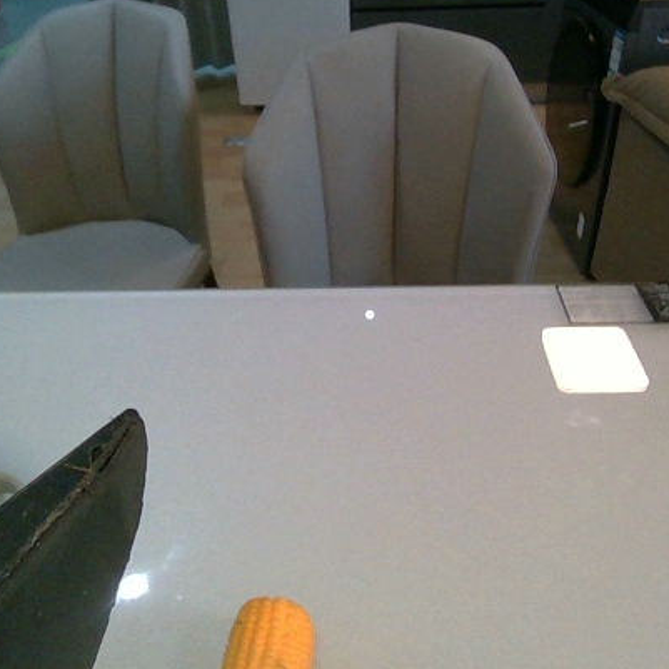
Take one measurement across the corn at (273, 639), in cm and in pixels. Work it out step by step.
Physical size: about 5.1 cm
Opposite edges: (227, 639), (316, 639)
Apparent size = 316 - 227 = 89 px
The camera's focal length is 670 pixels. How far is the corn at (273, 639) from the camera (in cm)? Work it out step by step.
Distance = focal length * physical size / apparent size = 670 * 5.1 / 89 = 38.4 cm
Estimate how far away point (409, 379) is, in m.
0.66
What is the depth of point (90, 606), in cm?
8.4
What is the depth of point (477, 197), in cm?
106.2
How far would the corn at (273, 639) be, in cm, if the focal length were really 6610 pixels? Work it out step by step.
Distance = focal length * physical size / apparent size = 6610 * 5.1 / 89 = 378.8 cm
